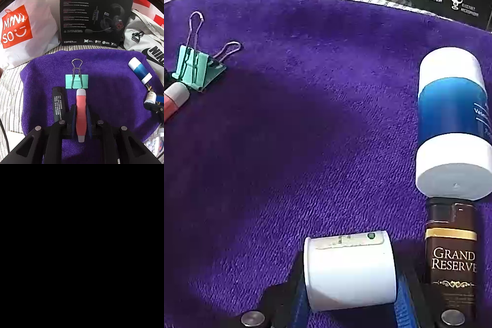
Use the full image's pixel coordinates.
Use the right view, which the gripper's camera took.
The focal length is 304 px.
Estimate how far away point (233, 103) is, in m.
0.177
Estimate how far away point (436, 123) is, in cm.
12.4
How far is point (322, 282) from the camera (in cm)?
10.1
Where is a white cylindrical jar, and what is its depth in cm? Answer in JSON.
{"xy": [349, 273], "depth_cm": 10.1}
